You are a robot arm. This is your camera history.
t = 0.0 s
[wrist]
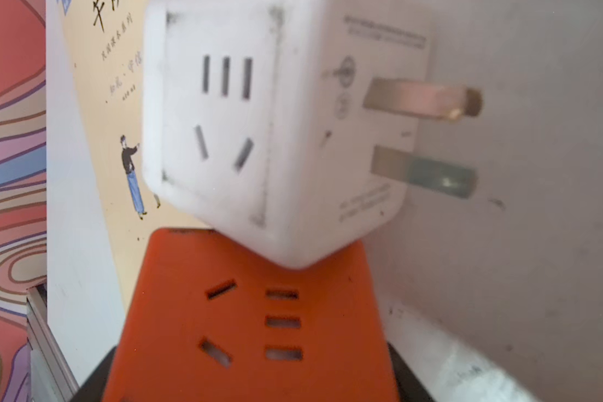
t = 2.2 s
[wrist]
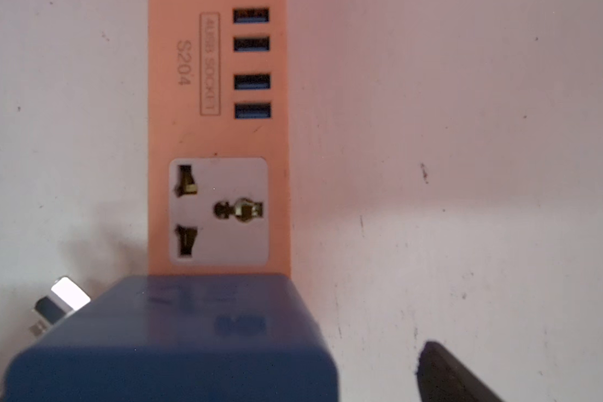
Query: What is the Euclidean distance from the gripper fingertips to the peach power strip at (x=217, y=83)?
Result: 77 millimeters
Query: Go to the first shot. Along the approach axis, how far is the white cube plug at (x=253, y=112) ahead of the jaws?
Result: 9 millimeters
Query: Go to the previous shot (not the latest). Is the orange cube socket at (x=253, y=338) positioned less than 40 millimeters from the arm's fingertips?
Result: Yes
